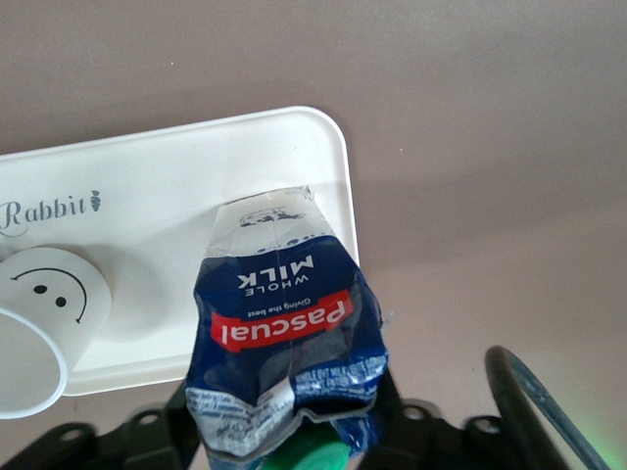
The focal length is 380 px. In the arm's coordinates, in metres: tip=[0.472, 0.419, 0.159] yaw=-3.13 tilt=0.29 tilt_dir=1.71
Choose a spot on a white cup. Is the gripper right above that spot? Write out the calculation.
White cup: at (55, 298)
Spot straight below the gripper: (290, 374)
Gap right in the picture ≈ -0.166 m
Gap up in the picture ≈ -0.024 m (measured in the arm's xy plane; from this camera angle, the point appears above the landing spot)
Picture right, in the arm's axes = (cos(yaw), sin(yaw)) = (cos(-3.13), sin(-3.13)) = (-1.000, -0.012)
Picture up, in the arm's axes = (-sin(yaw), cos(yaw)) = (0.012, -1.000)
Move = gap right * picture right + gap up * picture up = -0.166 * (-1.000, -0.012) + (-0.024) * (0.012, -1.000) = (0.166, 0.026) m
Target = tip + move = (0.472, 0.419) + (0.166, 0.026) = (0.638, 0.445) m
Length of the move = sqrt(0.166^2 + 0.026^2) = 0.168 m
Lined up (within 0.02 m)? 0.168 >= 0.02, so no
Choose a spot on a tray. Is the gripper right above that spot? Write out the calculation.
Tray: at (129, 203)
Spot straight below the gripper: (290, 374)
Gap right in the picture ≈ -0.124 m
Gap up in the picture ≈ 0.028 m
Picture right, in the arm's axes = (cos(yaw), sin(yaw)) = (cos(-3.13), sin(-3.13)) = (-1.000, -0.012)
Picture up, in the arm's axes = (-sin(yaw), cos(yaw)) = (0.012, -1.000)
Move = gap right * picture right + gap up * picture up = -0.124 * (-1.000, -0.012) + 0.028 * (0.012, -1.000) = (0.124, -0.027) m
Target = tip + move = (0.472, 0.419) + (0.124, -0.027) = (0.596, 0.392) m
Length of the move = sqrt(0.124^2 + (-0.027)^2) = 0.127 m
Lined up (within 0.02 m)? 0.127 >= 0.02, so no
